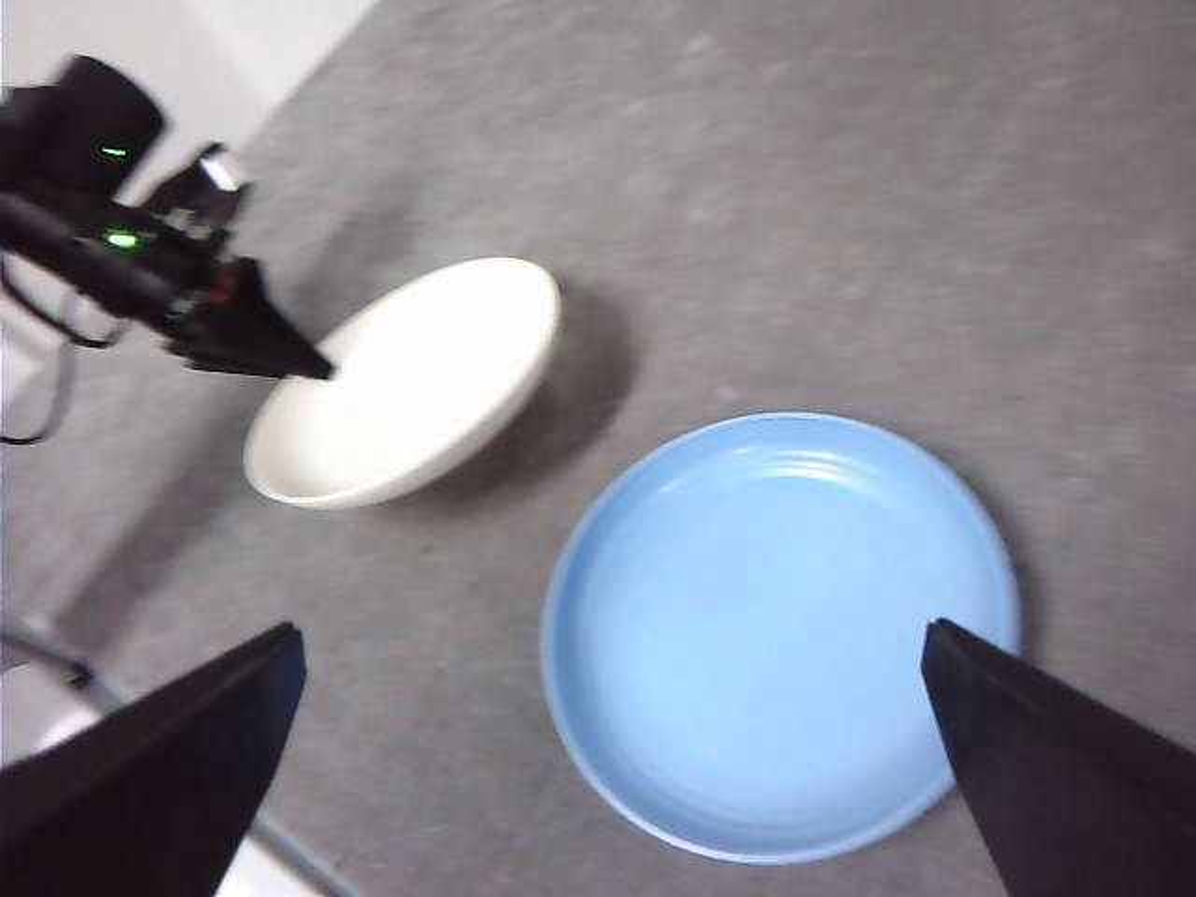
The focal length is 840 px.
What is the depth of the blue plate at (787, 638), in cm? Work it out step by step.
Actual span ≈ 19.9 cm
Opposite edges: (672, 843), (877, 426)
Span in pixels = sqrt((877 - 672)^2 + (843 - 426)^2) = 465 px
Distance = focal length * actual span / span in pixels = 840 * 19.9 / 465 = 35.9 cm
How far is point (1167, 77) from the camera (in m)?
0.465
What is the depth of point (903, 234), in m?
0.473
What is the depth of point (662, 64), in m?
0.641
